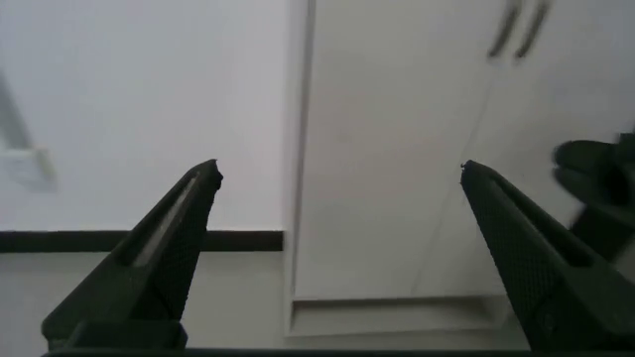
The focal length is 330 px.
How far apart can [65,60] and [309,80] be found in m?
0.443

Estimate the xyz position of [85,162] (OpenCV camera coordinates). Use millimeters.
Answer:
(-429, -39, 601)

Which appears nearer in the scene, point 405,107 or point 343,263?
point 405,107

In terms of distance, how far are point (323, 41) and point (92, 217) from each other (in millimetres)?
621

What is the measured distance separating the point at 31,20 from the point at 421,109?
58.2 cm

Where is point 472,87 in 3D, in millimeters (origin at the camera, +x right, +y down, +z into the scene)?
(178, -107, 361)

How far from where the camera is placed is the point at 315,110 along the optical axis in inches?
13.81

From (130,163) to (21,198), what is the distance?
0.232 meters

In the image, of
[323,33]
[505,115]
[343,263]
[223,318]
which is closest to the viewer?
[323,33]

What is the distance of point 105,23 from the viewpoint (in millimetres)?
494

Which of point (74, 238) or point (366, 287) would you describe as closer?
point (366, 287)

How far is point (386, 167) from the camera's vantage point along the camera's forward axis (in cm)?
40.6

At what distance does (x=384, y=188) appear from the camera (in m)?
0.425

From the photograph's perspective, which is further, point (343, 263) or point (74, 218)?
point (74, 218)

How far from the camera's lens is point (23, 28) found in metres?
0.486

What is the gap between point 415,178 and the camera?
0.422 meters

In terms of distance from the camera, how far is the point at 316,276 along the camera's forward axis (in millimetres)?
507

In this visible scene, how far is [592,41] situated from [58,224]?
926mm

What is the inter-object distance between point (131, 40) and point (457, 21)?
18.86 inches

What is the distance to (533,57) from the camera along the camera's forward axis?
13.78 inches

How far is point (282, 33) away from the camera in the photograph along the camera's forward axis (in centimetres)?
52.3

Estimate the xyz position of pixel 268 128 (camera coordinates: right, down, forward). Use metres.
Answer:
(-0.087, -0.102, 0.606)

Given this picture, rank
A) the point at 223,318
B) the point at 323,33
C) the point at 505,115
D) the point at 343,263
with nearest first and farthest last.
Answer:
1. the point at 323,33
2. the point at 505,115
3. the point at 343,263
4. the point at 223,318
